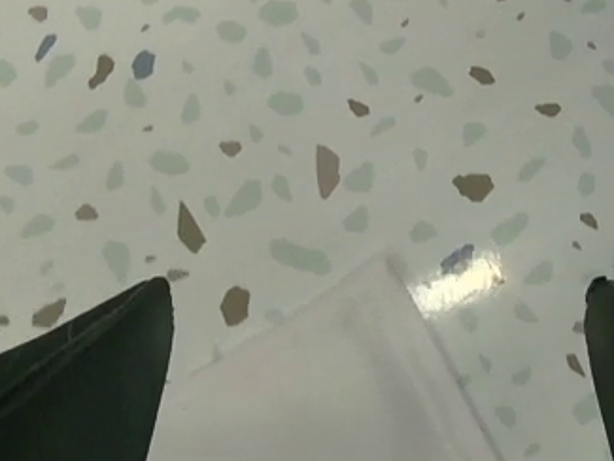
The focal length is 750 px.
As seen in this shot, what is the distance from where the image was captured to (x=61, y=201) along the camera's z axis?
1.272 ft

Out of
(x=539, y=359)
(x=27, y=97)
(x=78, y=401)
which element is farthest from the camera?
(x=27, y=97)

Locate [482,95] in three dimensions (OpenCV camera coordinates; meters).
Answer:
(0.091, -0.070, 0.375)

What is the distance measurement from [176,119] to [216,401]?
0.143 metres

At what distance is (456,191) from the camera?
36.8 cm

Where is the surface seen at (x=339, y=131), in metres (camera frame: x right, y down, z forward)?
(0.017, -0.051, 0.379)

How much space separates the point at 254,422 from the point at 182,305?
0.218 ft

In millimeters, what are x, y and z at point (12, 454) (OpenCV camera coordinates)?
(-34, 26, 90)

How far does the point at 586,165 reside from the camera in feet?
1.190

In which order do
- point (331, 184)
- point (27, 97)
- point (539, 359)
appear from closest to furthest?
point (539, 359) → point (331, 184) → point (27, 97)

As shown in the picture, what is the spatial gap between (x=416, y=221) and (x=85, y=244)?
0.165 metres

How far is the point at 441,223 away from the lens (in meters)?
0.365

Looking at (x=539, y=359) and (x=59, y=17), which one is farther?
(x=59, y=17)

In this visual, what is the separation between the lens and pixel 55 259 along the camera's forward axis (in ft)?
1.256

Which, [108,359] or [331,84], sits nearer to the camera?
[108,359]

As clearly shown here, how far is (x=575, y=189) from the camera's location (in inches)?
14.22

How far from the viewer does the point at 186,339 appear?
36.9cm

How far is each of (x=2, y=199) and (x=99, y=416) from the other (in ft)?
0.998

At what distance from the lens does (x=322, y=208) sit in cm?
37.3

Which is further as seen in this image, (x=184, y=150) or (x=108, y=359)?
(x=184, y=150)

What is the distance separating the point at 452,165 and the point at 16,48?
0.238 m

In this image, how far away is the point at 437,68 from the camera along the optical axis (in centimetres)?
38.0

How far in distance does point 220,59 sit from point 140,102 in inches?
1.84
